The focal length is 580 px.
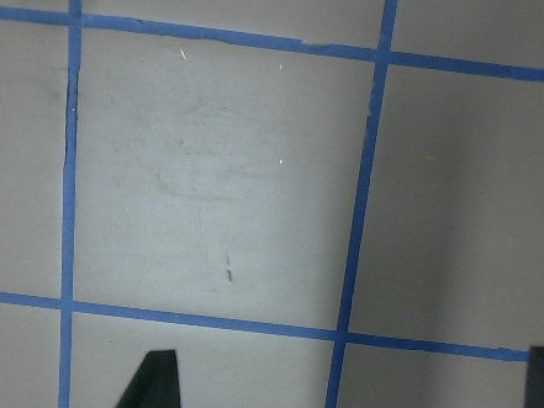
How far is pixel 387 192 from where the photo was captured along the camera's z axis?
1.532ft

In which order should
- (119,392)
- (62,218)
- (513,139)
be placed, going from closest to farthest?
(513,139) → (62,218) → (119,392)

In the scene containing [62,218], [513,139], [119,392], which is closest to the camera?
[513,139]

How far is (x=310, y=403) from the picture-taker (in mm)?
512

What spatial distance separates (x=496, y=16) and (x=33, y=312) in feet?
1.48

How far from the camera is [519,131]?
449mm

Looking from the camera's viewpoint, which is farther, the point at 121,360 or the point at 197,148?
the point at 121,360

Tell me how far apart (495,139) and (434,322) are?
16.2 cm

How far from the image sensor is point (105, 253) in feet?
1.62

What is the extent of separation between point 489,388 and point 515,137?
0.732ft

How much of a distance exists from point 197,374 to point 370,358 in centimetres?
15.3

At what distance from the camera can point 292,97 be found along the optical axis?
45.6 cm

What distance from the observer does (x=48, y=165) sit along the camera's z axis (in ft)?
1.58

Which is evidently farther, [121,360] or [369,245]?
[121,360]

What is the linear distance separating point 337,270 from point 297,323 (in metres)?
0.06

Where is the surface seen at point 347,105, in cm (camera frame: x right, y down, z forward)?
(5.9, -7.8, 45.5)

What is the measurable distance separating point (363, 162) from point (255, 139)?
3.47 inches

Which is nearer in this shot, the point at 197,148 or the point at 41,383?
the point at 197,148

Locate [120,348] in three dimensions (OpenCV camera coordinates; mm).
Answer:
(-133, 127, 512)

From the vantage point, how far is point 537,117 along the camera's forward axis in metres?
0.45

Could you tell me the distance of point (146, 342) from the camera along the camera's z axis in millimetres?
510

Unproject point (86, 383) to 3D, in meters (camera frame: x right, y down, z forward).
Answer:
(-0.165, 0.161, 0.522)

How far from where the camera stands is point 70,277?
502 millimetres
